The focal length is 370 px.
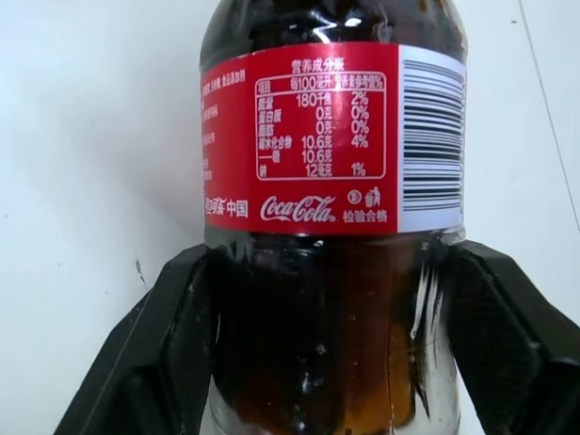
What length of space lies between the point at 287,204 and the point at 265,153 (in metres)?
0.01

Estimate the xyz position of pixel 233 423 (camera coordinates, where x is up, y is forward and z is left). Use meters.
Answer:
(-0.045, 0.081, 0.012)

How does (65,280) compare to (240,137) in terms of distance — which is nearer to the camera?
(240,137)

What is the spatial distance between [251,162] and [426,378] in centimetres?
5.9

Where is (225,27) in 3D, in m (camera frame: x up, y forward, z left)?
(0.038, 0.074, 0.013)

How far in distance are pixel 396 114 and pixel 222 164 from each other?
0.03 metres

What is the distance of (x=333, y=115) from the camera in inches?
2.55

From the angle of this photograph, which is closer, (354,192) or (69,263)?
(354,192)

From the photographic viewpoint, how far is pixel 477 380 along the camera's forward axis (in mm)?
74

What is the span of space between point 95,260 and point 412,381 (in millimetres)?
86

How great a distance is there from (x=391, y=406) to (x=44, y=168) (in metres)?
0.10

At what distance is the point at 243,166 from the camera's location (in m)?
0.07

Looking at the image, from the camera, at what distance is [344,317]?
0.07 metres

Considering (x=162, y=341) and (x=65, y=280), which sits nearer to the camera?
(x=162, y=341)

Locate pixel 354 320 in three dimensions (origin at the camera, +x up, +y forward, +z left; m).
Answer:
(-0.019, 0.070, -0.012)

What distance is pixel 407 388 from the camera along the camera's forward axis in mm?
76

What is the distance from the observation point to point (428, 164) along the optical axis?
7.0 cm

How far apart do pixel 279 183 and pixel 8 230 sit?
0.08 meters

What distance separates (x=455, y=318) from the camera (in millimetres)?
82

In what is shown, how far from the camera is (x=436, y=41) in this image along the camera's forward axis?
0.231ft

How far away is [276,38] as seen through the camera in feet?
0.22
